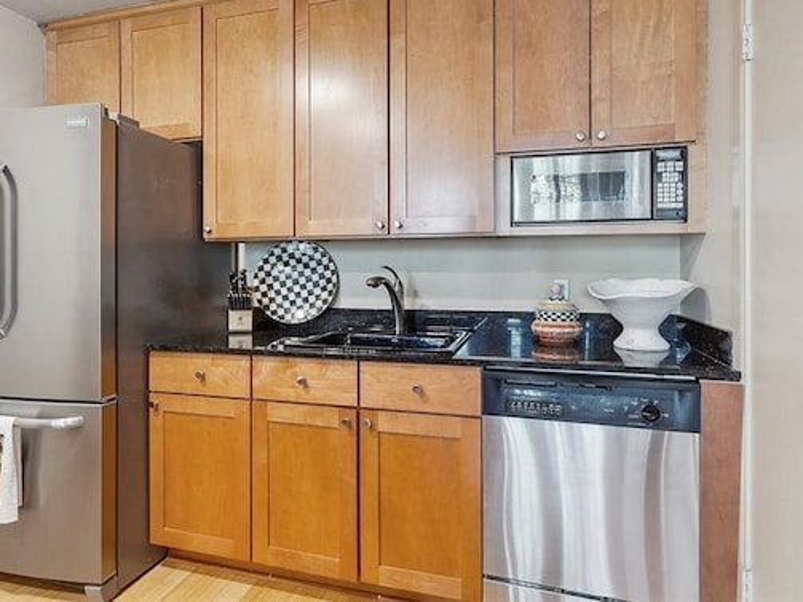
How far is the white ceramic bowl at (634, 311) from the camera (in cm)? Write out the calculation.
Edges: (586, 286), (697, 286)
True span ≈ 37.5 cm
Apparent span = 697 - 586 = 111 px
Focal length ≈ 510 px
Distance = focal length * true span / apparent span = 510 * 37.5 / 111 = 172.3 cm
